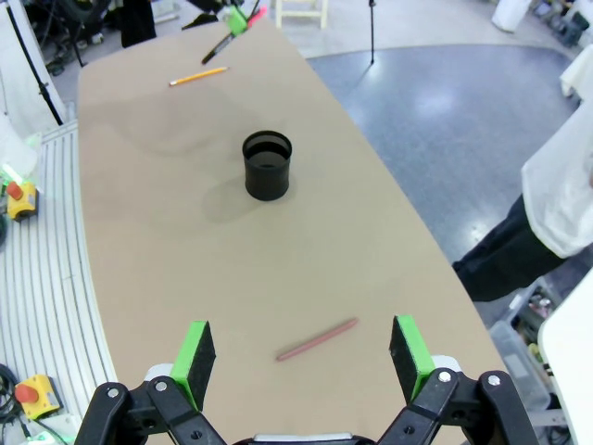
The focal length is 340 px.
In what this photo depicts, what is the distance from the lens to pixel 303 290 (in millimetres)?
536

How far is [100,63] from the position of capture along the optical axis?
771 mm

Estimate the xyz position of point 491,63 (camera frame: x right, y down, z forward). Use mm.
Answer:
(1904, -1681, 2608)

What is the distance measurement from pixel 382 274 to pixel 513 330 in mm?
1165

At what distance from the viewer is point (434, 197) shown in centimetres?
178.8

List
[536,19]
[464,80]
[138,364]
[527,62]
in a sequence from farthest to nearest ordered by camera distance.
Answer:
[536,19] → [527,62] → [464,80] → [138,364]

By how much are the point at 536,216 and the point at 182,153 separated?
2.902 ft

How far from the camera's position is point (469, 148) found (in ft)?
6.577

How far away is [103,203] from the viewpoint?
0.576 m

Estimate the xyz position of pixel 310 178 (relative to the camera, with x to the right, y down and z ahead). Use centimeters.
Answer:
(2.6, -10.8, 63.6)

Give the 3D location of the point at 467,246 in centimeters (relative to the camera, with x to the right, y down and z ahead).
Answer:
(91.8, 5.9, 166.1)

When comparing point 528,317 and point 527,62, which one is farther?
point 527,62

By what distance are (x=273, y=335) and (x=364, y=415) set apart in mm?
189

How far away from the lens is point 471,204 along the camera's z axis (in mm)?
1794

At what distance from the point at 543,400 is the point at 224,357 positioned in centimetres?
157.6

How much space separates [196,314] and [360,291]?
10.50 inches

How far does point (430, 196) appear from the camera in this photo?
179.1 cm

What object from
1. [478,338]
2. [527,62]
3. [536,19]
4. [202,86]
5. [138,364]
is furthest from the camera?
[536,19]

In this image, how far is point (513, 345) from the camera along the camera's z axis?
1270 millimetres

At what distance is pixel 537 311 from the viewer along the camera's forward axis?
4.139ft

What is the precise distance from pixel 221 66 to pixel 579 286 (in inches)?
40.81

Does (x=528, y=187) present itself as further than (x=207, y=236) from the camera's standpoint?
Yes

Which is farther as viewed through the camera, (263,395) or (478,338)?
(478,338)
